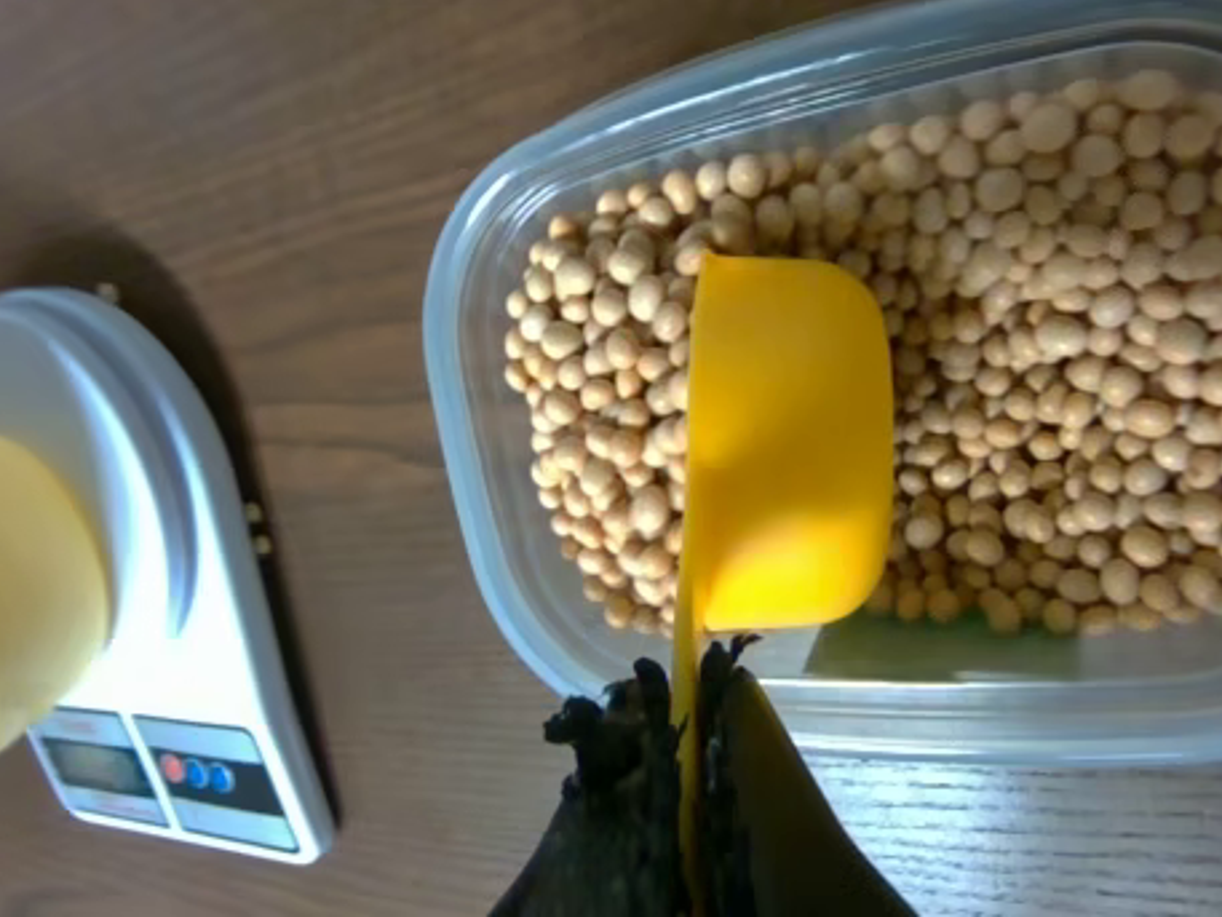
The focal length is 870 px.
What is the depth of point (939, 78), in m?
0.134
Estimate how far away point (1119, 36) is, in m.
0.120
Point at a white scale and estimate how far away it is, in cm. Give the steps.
Location: (172, 741)
Endpoints: (6, 295), (230, 848)
Size in the image = √((230 - 6)² + (848 - 295)²) = 597 px
Actual size ≈ 21.9 cm
Depth = focal length · actual size / size in the image = 870 · 21.9 / 597 = 31.9 cm
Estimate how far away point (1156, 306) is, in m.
0.139
